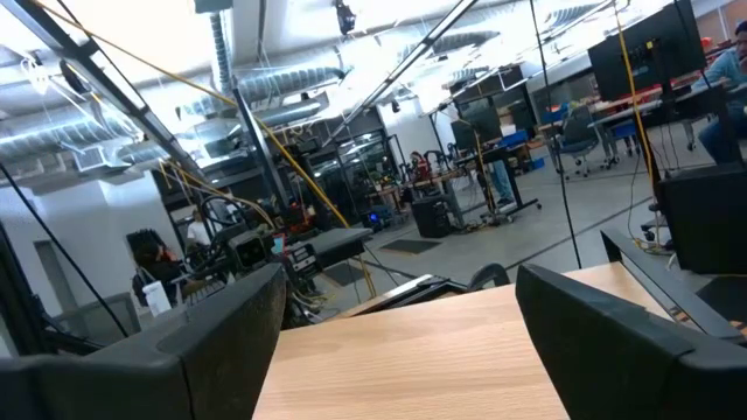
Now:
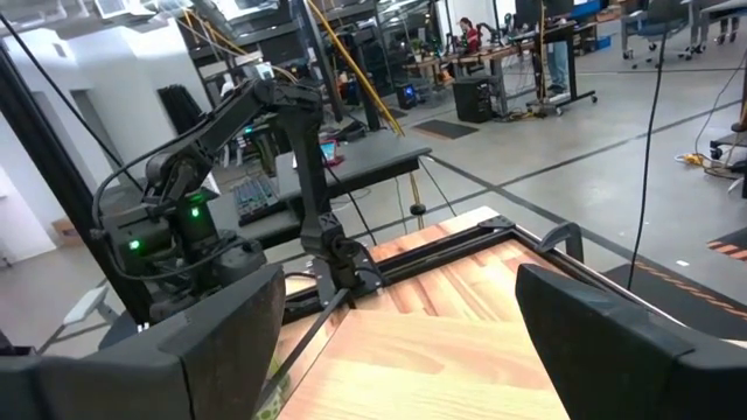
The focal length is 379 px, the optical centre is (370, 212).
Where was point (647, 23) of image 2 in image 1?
[566, 144]
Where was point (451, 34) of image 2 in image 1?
[404, 164]
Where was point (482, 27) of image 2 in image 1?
[429, 154]
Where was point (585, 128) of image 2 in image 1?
[535, 230]
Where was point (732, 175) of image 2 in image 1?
[668, 252]
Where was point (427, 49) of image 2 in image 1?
[385, 179]
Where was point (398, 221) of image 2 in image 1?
hidden
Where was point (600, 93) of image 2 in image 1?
[543, 201]
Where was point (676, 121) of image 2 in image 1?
[609, 216]
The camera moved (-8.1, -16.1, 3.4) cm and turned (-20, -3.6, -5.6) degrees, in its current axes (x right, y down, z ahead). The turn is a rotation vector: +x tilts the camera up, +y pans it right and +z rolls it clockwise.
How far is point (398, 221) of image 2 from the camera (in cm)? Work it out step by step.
Match in image 1: hidden, so can't triangulate
Depth by eye ~ 299.6 cm
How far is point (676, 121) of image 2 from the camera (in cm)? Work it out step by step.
Match in image 1: (609, 216)
Lens distortion: small
With the camera's turn undone = (609, 216) rotated by (20, 3.6, 5.6) degrees = (662, 104)
Disparity in y = 104 - 121 = -17 px
Pixels from centre = 104 - 212 = -108 px
Depth = (focal length * move down - pixels from centre * move ahead) / disparity = (379 * (-16.1) - (-108) * 3.4) / (-17) = (-6101.9 - (-367.2)) / (-17) = -5734.7 / (-17) = 337.3 cm
